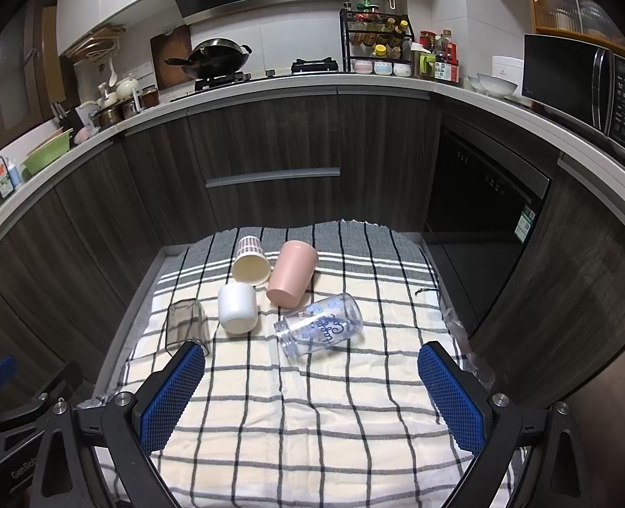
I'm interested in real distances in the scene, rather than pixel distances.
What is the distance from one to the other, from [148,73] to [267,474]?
1.896 meters

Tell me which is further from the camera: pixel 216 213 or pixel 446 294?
pixel 216 213

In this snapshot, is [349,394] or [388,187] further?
[388,187]

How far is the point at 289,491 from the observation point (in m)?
0.218

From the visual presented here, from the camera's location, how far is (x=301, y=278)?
17.23 inches

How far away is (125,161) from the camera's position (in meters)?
0.937

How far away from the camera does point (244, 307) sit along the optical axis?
0.391m

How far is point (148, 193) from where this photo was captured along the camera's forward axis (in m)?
1.076

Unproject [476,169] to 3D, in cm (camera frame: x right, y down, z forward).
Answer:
(49.7, -26.3, 65.3)

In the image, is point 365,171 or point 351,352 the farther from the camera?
point 365,171

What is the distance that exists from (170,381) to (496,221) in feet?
2.508

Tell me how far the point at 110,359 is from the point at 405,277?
1.148 meters

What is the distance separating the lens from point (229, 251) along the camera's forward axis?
0.586 meters

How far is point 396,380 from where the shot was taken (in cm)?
33.1

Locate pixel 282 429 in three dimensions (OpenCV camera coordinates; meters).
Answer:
(-0.040, 0.231, 0.287)

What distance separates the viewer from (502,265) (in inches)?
22.06

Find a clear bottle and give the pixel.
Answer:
(319, 324)

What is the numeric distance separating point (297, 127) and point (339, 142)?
0.566ft
